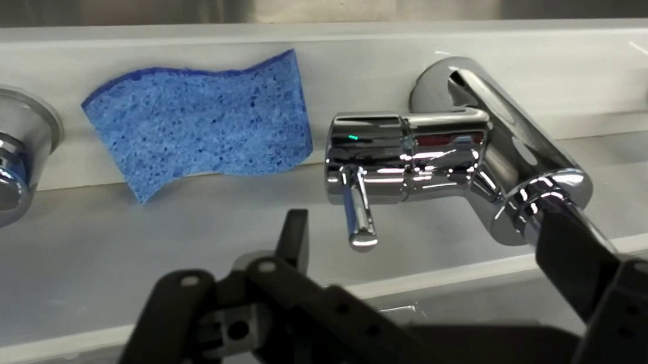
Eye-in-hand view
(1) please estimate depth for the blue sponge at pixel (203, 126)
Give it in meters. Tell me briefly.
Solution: From where the picture was taken, the blue sponge at pixel (203, 126) is about 0.236m away.
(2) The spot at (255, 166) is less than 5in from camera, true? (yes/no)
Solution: No
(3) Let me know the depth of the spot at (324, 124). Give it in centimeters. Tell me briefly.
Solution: The spot at (324, 124) has a depth from the camera of 27.4cm.
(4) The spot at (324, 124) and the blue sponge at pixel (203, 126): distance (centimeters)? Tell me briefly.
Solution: The spot at (324, 124) and the blue sponge at pixel (203, 126) are 7.6cm apart.
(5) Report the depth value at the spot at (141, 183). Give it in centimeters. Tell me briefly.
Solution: Along the camera's viewing axis, the spot at (141, 183) is 24.1cm out.
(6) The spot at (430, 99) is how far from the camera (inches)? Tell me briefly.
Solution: Seen from the camera, the spot at (430, 99) lies at a depth of 10.3in.
